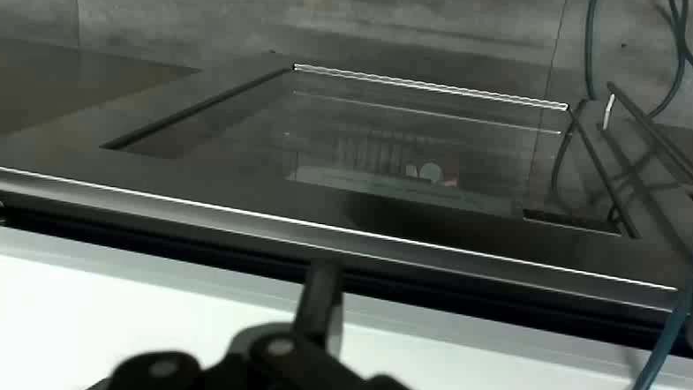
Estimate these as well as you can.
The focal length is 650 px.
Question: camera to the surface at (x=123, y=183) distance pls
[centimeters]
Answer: about 50.2 centimeters

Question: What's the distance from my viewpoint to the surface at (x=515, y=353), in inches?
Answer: about 15.6 inches

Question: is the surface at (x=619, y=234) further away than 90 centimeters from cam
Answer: nope

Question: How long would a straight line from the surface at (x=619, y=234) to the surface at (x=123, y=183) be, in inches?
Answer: about 15.1 inches

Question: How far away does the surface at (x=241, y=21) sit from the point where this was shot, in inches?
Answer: about 49.9 inches

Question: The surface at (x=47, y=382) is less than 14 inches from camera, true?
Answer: nope

